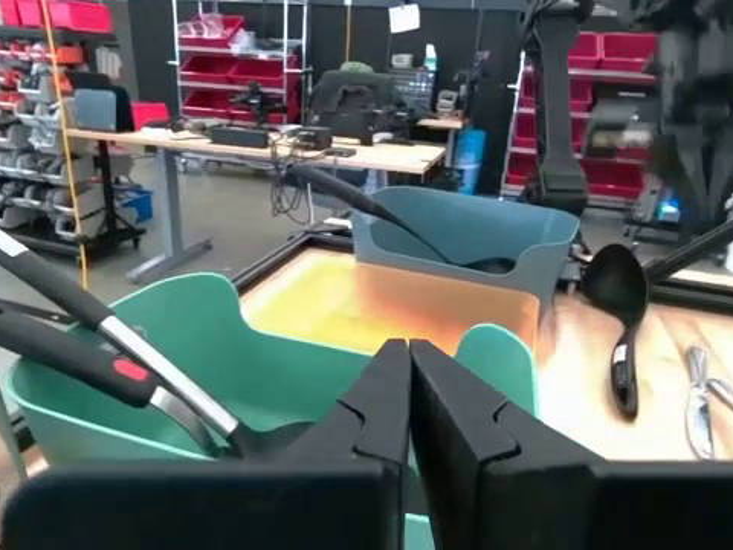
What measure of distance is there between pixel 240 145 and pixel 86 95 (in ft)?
2.697

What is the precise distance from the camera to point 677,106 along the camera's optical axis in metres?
0.429

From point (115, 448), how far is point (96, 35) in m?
2.947

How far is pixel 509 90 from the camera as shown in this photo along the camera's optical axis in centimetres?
348.7

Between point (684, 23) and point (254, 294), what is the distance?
1.754 feet

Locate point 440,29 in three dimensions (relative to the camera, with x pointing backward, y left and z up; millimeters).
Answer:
(-3473, -518, 1720)

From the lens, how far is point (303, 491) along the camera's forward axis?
0.035 metres

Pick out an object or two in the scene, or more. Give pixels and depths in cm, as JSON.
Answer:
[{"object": "red-and-black handle", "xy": [124, 367], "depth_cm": 29.0}]

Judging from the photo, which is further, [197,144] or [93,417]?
[197,144]

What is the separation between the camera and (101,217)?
287.6cm

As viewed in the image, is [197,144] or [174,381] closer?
[174,381]

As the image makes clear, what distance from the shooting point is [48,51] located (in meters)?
2.433

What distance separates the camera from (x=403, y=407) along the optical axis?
7.3 centimetres

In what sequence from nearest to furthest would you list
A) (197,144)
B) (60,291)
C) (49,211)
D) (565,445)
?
(565,445), (60,291), (197,144), (49,211)

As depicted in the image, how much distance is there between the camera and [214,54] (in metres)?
3.785

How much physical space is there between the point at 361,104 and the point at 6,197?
2.107 m

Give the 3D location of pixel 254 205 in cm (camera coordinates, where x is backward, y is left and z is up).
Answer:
(-397.0, 90.2, 55.6)

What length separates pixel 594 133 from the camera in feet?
1.485
